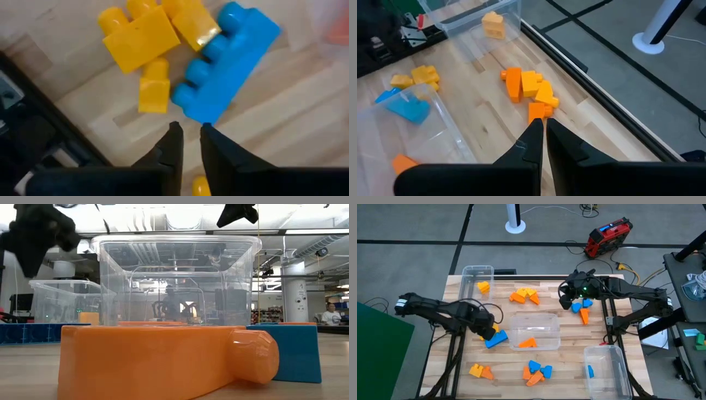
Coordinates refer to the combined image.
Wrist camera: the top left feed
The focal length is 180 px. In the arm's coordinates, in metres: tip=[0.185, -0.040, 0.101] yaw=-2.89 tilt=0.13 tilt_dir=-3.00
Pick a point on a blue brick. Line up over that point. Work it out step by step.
Blue brick: at (225, 68)
Going straight down, the gripper lands at: (174, 86)
Offset right in the picture ~ 0.051 m
Offset up in the picture ~ 0.022 m
Picture right, in the arm's axes = (cos(yaw), sin(yaw)) = (cos(-2.89), sin(-2.89)) = (-0.969, -0.249)
Picture up, in the arm's axes = (-sin(yaw), cos(yaw)) = (0.249, -0.969)
Move = offset right * picture right + offset up * picture up = 0.051 * (-0.969, -0.249) + 0.022 * (0.249, -0.969) = (-0.044, -0.034) m
Target = tip + move = (0.185, -0.040) + (-0.044, -0.034) = (0.141, -0.074) m
Length of the move = sqrt((-0.044)**2 + (-0.034)**2) = 0.056 m
Lined up before the move (within 0.02 m)? 0.056 >= 0.02, so no
